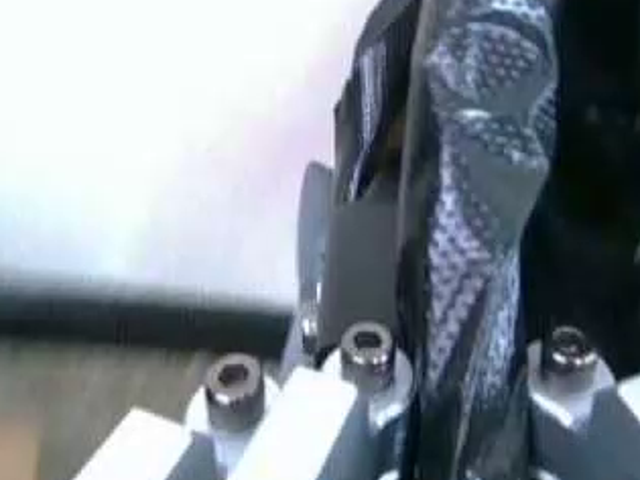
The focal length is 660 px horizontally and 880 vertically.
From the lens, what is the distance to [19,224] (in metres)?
0.413

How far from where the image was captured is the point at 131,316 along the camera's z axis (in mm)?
481

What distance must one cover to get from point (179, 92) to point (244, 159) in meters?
0.055

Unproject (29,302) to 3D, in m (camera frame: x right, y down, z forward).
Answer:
(-0.191, 0.030, 0.453)

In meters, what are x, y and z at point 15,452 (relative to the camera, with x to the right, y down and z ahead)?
(-0.172, 0.090, 0.392)

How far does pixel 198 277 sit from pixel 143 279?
0.120 feet

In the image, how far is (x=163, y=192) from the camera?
42.1cm

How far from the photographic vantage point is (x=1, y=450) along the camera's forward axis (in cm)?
39.1

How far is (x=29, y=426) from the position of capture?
1.514 feet

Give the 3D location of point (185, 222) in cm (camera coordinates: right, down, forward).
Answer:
(-8.6, -0.9, 43.9)

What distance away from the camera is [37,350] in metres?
0.482

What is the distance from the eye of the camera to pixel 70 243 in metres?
0.430

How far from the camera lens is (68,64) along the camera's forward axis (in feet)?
1.177

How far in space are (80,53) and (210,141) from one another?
0.275 feet

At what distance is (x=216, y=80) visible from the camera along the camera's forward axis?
0.382m
